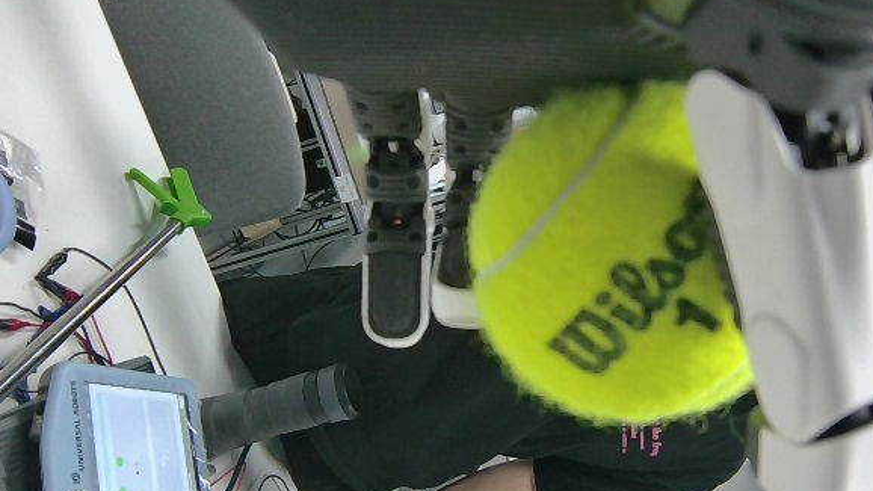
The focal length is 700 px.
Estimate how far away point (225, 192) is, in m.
1.15
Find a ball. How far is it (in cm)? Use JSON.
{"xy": [610, 260], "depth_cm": 10.1}
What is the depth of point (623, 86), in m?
0.10
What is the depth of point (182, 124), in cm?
113.1
